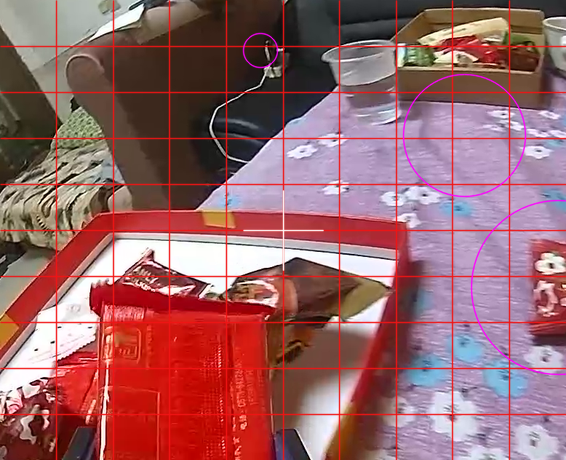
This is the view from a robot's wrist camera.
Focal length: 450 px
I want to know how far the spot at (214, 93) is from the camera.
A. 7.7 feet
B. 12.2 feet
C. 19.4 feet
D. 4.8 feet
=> D
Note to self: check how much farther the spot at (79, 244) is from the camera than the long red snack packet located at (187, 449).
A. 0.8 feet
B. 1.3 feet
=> A
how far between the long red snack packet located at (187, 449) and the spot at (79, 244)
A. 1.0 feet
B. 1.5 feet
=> A
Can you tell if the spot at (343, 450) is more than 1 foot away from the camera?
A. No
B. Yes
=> A
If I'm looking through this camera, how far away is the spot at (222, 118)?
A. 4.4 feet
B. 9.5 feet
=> A
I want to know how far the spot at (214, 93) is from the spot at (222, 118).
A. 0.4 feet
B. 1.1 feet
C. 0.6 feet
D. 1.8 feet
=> C
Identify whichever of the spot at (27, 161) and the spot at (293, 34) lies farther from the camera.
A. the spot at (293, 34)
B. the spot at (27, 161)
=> B
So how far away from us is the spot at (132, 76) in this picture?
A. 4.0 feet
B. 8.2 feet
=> A
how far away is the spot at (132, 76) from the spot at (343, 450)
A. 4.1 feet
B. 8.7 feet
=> A
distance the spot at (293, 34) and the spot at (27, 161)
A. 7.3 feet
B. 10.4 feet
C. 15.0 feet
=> A
